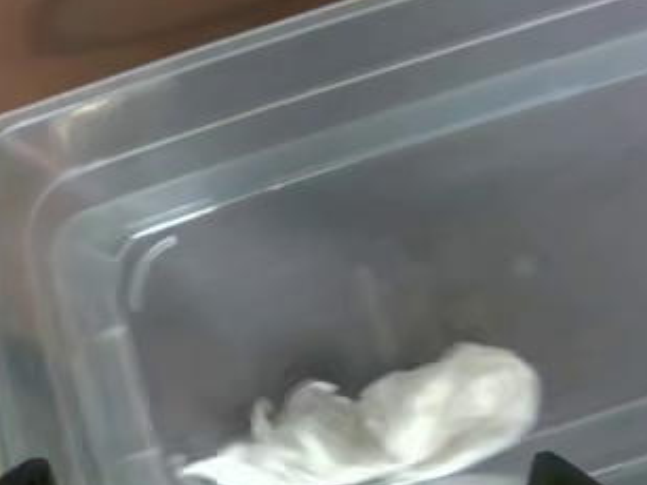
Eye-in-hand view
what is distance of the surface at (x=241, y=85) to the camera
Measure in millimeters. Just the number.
221
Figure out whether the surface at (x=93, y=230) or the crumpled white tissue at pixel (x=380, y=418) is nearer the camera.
crumpled white tissue at pixel (x=380, y=418)
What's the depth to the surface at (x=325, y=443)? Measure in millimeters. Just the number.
219
